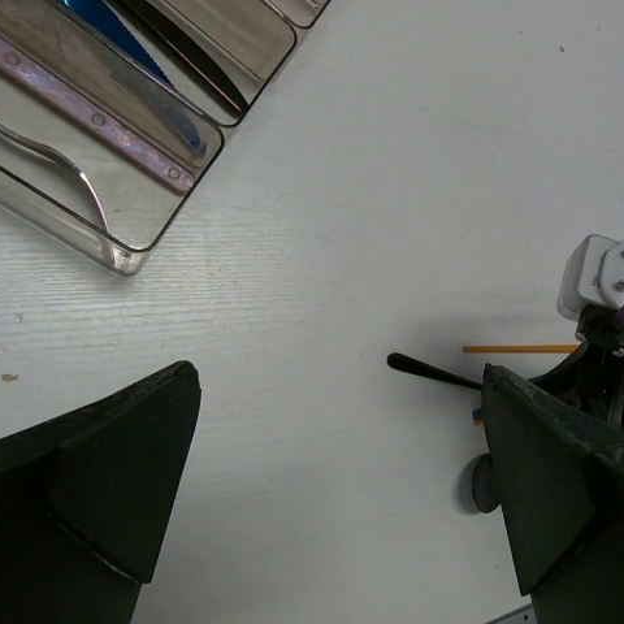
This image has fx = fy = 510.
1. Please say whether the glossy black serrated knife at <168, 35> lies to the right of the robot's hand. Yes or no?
no
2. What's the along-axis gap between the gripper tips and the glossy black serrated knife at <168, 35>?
For the fingertips to be even with the glossy black serrated knife at <168, 35>, the arm must advance 239 mm.
